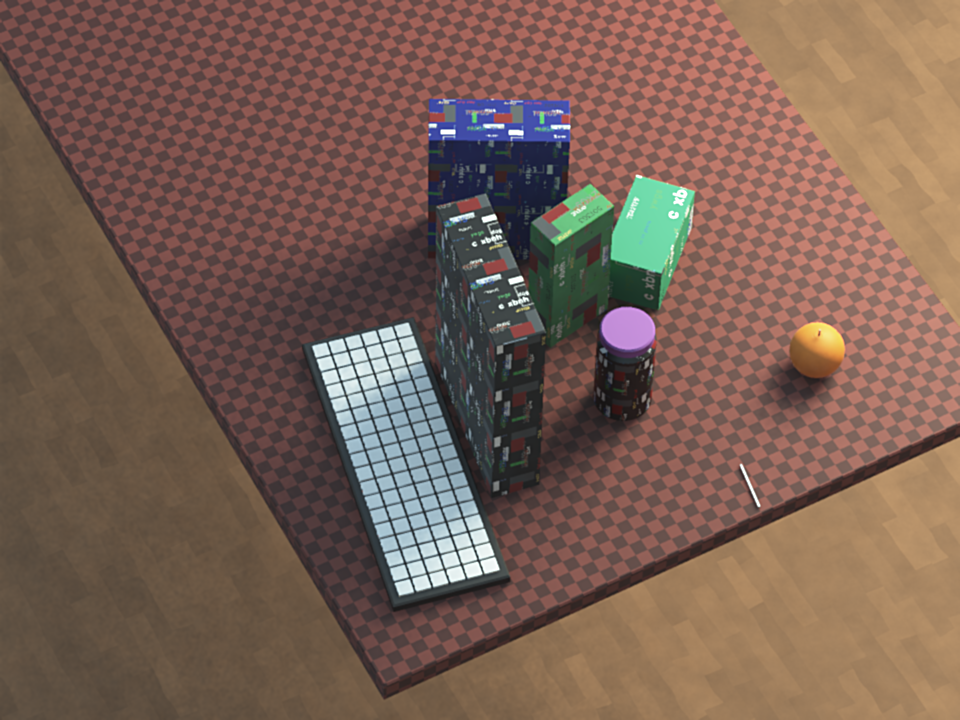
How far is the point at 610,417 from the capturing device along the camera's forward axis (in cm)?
410.8

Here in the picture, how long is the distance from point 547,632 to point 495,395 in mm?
1014

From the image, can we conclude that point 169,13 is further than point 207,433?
No

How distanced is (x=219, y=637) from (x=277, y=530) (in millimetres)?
179

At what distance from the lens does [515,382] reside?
3889 mm

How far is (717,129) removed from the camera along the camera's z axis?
4356mm

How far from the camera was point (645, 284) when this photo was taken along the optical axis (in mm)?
4171

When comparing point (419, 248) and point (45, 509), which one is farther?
point (45, 509)

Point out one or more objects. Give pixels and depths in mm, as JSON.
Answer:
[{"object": "jar", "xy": [624, 364], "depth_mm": 4021}]

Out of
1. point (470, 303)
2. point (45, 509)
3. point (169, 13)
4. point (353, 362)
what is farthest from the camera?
point (45, 509)

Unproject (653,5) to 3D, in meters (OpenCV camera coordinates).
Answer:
(0.207, -0.423, 4.465)

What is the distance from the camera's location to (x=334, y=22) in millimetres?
4443

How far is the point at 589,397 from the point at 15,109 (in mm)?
1504

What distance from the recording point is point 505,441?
3972mm

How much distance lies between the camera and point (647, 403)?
4.105 meters

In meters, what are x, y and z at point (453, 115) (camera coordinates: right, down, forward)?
(-0.029, -0.267, 4.087)

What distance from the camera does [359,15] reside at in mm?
4450

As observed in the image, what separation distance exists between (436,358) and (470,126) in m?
0.265
